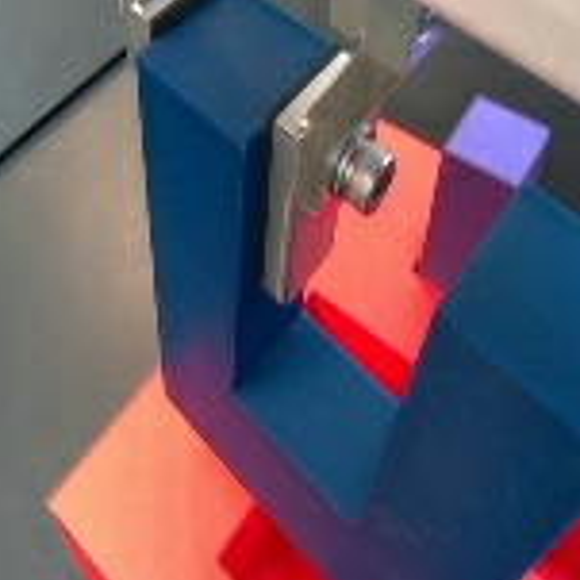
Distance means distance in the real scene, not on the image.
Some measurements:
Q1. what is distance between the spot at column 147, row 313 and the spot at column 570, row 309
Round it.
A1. 27 centimeters

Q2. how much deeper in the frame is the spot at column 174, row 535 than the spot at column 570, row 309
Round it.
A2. 11 centimeters

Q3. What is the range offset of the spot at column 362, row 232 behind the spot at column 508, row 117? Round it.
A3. 5 centimeters

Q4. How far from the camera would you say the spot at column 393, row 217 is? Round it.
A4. 30 centimeters

